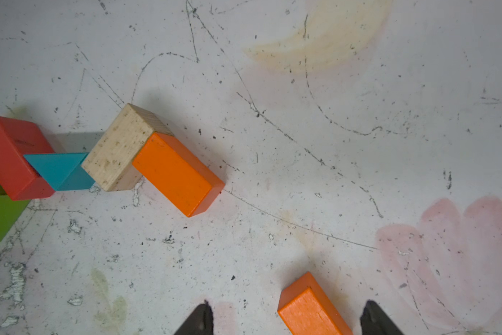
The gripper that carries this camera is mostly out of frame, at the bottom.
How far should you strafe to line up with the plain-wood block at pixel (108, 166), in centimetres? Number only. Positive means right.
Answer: -13.5
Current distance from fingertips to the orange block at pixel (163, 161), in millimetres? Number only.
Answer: 140
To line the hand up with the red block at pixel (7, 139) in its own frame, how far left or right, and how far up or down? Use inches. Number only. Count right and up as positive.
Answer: [-8.7, 1.1]
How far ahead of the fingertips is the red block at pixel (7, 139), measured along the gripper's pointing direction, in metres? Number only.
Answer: 0.121
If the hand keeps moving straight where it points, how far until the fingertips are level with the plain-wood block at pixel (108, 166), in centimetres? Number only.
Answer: 10.6
